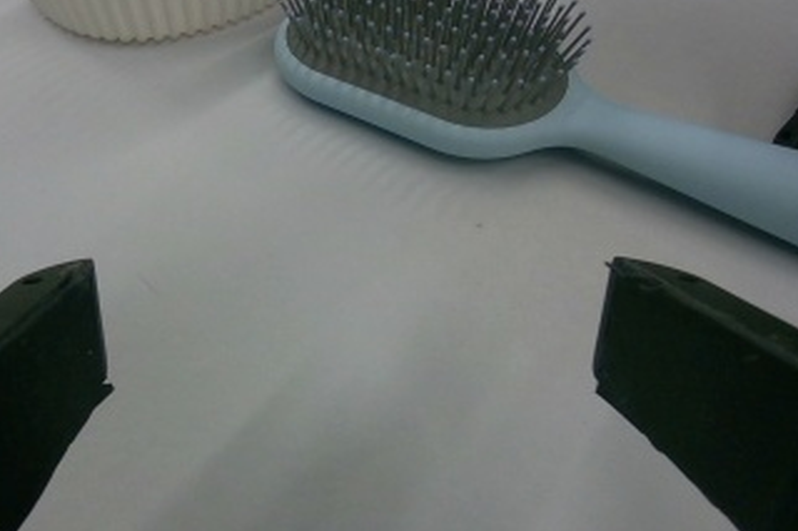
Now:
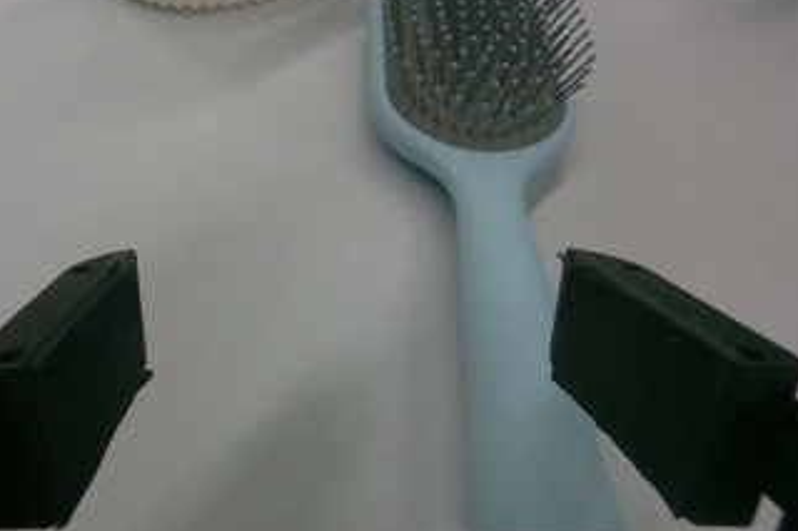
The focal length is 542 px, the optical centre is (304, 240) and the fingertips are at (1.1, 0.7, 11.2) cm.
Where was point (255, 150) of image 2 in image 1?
[213, 176]
